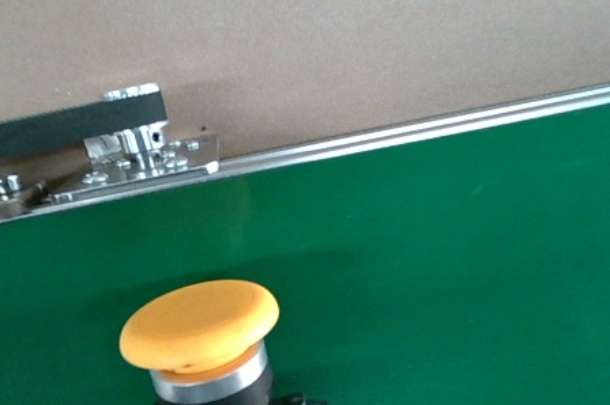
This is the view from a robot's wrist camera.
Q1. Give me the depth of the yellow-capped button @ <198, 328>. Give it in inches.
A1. That's 4.7 in.

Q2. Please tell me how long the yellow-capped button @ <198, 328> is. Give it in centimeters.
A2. Somewhere around 3.8 cm.

